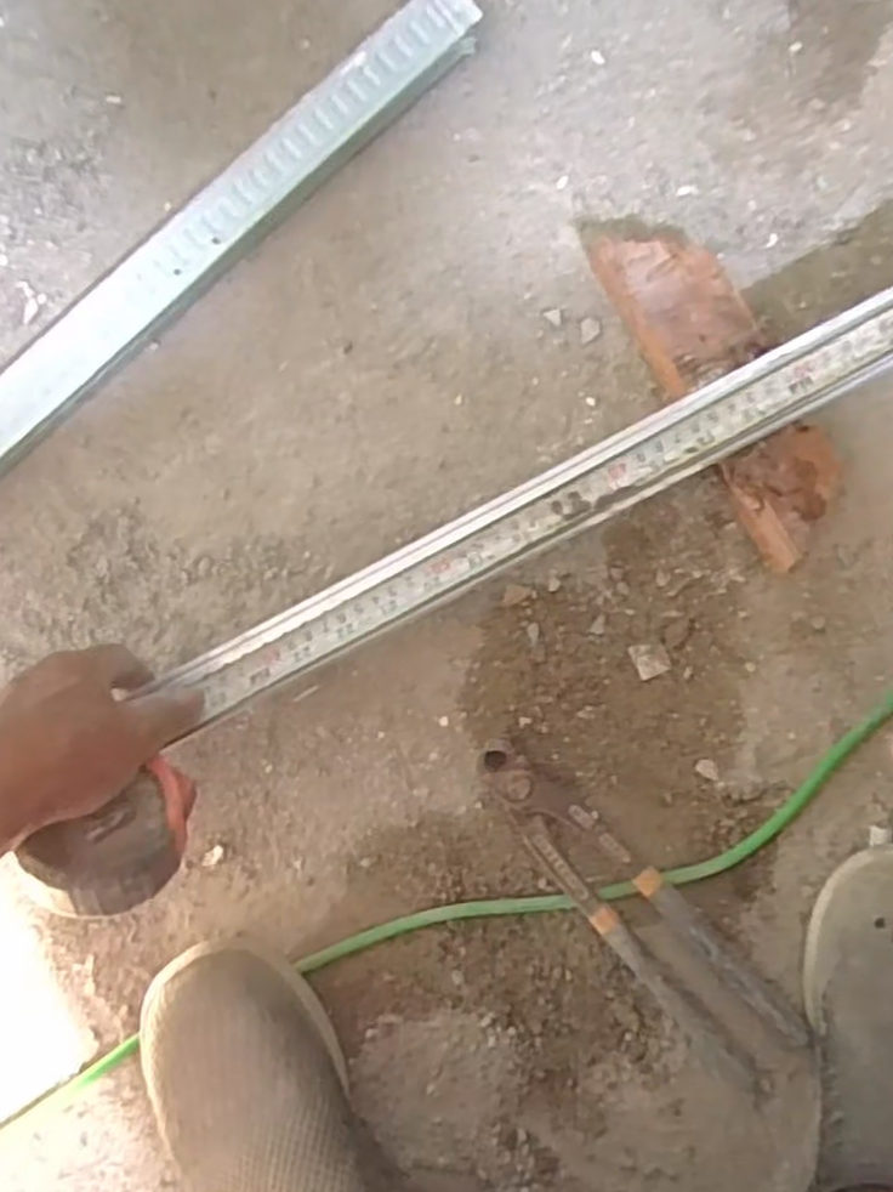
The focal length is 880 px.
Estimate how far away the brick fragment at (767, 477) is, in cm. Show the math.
Endpoints: (590, 224), (793, 569)
Real size: about 21.5 cm
Size in pixels = sqrt((793 - 590)^2 + (569 - 224)^2) = 400 px
Distance from the camera = focal length * real size / size in pixels = 880 * 21.5 / 400 = 47.3 cm
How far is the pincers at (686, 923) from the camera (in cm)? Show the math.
Endpoints: (486, 749), (790, 1051)
Real size: about 23.0 cm
Size in pixels = sqrt((790 - 486)^2 + (1051 - 749)^2) = 429 px
Distance from the camera = focal length * real size / size in pixels = 880 * 23.0 / 429 = 47.2 cm
